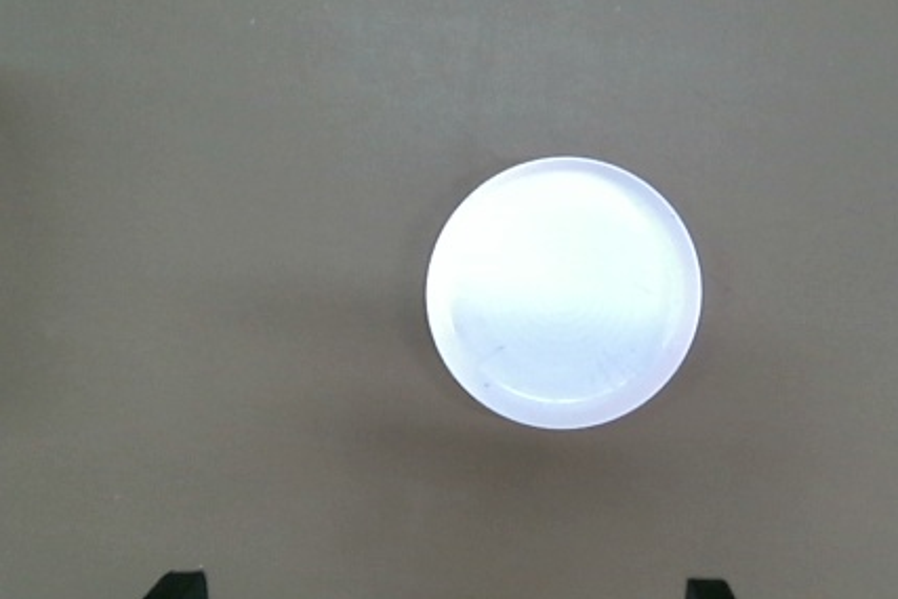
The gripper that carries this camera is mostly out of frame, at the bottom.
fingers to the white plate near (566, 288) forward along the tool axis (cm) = 39.4
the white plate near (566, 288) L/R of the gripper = right
